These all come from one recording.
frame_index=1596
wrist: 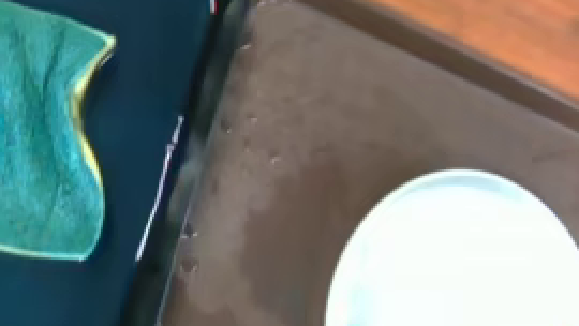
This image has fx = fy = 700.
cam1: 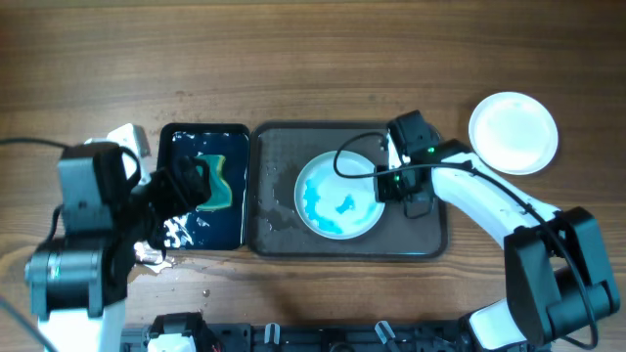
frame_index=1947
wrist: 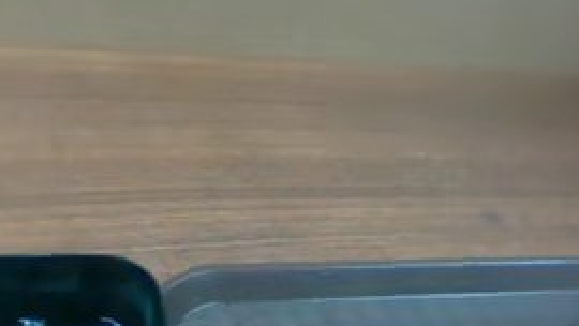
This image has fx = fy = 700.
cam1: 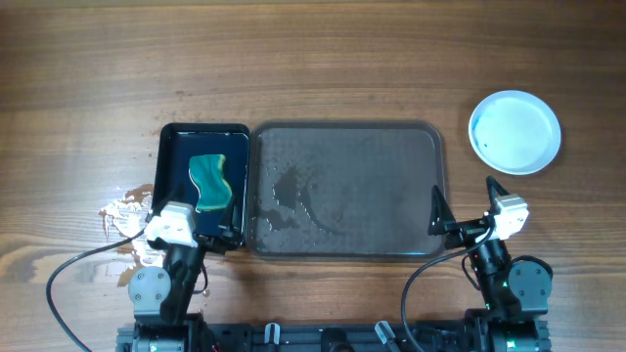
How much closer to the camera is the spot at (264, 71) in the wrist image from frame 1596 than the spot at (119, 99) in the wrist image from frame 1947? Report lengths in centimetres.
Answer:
13.1
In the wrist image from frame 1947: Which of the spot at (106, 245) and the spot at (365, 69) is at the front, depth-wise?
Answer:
spot at (106, 245)
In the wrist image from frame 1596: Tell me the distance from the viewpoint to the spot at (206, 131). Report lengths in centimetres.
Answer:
33.9
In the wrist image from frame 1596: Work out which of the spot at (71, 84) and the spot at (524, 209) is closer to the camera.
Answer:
spot at (71, 84)
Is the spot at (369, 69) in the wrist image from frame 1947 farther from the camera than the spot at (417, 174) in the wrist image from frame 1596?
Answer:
Yes.
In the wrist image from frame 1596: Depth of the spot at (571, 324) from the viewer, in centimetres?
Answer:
47.9
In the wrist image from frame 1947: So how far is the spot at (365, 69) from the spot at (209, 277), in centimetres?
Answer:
37.6
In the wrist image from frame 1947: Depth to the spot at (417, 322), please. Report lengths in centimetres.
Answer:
38.7
